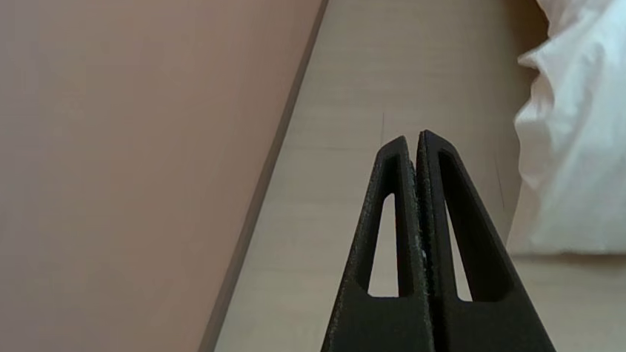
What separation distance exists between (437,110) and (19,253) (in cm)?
112.8

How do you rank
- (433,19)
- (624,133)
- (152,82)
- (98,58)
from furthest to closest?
(433,19) > (624,133) > (152,82) > (98,58)

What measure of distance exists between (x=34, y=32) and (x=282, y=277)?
0.646m

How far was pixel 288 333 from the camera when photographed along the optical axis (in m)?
0.864

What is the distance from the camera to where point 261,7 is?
1.063 meters

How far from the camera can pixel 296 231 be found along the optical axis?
3.419 feet

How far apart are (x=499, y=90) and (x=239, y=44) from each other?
0.832 metres

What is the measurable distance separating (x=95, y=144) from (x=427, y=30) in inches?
57.71

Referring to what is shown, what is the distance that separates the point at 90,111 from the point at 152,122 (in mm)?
123

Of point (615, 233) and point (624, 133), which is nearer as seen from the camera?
point (624, 133)

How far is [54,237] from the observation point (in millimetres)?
453

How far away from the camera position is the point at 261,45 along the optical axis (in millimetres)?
1078

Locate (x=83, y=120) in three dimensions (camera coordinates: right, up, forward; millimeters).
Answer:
(-214, 52, 485)

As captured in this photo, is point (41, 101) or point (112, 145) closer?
point (41, 101)

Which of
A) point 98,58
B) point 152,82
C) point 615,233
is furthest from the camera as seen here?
point 615,233

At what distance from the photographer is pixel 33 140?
1.387 feet

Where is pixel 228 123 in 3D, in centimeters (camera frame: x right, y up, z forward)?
(-14.8, 9.5, 89.7)

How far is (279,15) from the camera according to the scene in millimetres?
1210

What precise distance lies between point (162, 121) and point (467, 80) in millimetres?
1072

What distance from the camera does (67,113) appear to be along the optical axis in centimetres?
46.1

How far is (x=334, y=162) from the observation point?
1.202 metres

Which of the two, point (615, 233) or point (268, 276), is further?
point (268, 276)

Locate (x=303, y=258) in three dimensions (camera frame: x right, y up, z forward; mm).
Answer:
(-16, -165, 988)
